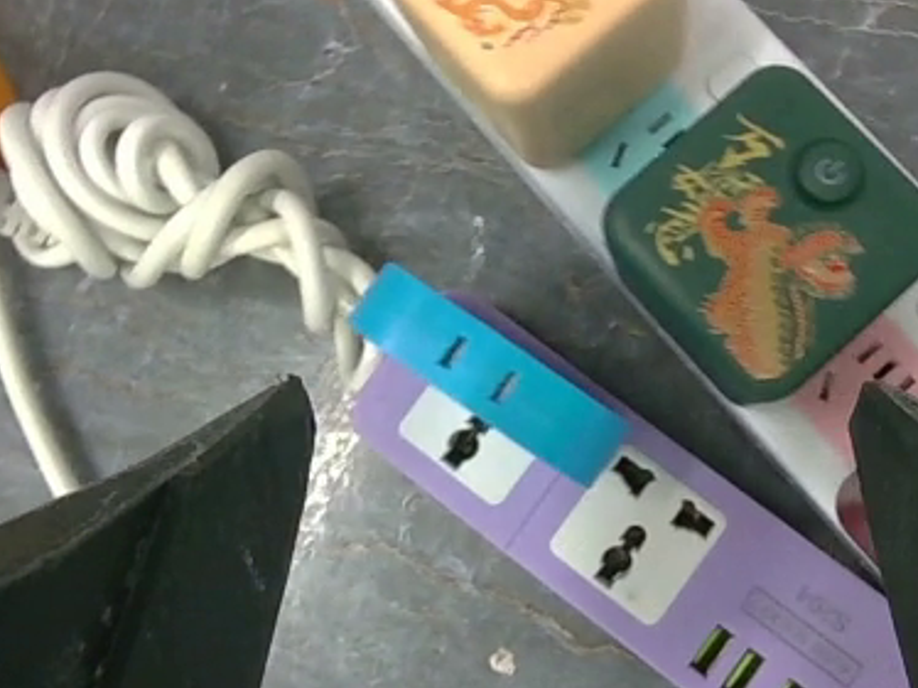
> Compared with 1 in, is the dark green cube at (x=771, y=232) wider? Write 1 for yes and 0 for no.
1
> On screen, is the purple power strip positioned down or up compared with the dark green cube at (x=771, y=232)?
Down.
